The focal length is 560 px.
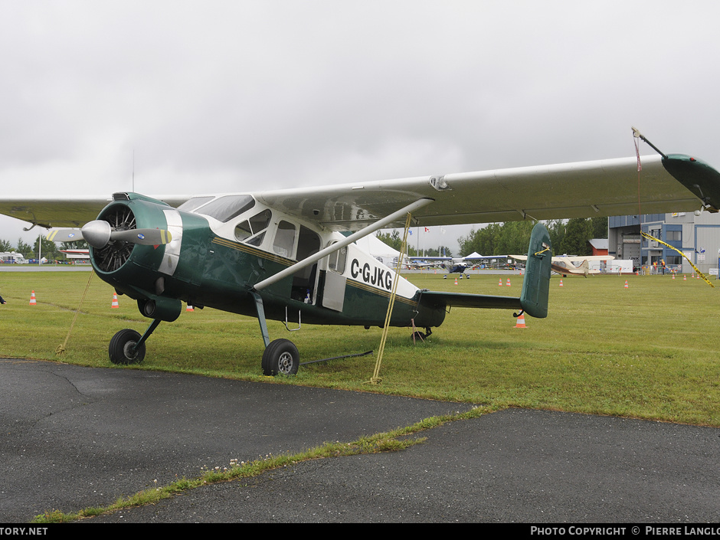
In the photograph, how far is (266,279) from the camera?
8.67 metres

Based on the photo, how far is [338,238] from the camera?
34.5 feet

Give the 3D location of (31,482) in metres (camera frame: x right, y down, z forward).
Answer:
(-2.23, 1.45, 3.73)

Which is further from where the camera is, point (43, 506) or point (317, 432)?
point (317, 432)

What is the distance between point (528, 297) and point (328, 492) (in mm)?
8696

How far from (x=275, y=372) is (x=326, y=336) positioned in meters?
6.30

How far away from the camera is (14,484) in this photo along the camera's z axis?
145 inches

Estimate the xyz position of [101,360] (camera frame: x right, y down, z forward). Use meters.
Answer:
(-4.30, 1.50, 9.15)

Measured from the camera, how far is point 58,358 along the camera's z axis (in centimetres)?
905

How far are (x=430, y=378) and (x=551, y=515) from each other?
4864 mm

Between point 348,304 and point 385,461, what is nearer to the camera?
point 385,461

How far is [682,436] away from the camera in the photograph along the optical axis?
5113 millimetres

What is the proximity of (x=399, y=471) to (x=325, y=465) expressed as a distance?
1.79 ft

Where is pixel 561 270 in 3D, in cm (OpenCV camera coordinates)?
(2249, 9, 6273)

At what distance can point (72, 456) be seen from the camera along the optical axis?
4.32 metres

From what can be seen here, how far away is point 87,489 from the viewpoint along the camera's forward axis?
3.62 meters

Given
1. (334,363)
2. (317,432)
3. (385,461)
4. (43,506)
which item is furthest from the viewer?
(334,363)

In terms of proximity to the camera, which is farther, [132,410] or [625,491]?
[132,410]

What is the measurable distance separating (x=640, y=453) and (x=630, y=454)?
10 centimetres

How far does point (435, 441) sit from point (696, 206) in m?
5.88

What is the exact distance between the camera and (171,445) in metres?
4.66

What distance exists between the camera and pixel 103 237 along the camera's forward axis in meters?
6.81

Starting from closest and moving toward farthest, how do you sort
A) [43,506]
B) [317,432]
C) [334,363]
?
[43,506] → [317,432] → [334,363]
